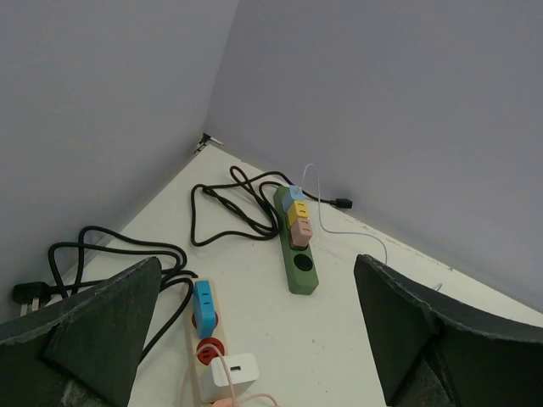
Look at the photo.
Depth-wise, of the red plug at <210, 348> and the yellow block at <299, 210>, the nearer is the red plug.
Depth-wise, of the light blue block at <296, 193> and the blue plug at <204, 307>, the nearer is the blue plug.
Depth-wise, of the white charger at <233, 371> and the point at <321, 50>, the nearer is the white charger at <233, 371>.
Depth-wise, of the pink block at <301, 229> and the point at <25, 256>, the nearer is the point at <25, 256>.
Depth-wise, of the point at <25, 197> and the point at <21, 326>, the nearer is the point at <21, 326>.
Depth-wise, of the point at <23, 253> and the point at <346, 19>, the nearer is the point at <23, 253>.
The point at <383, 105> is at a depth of 66.5 centimeters.
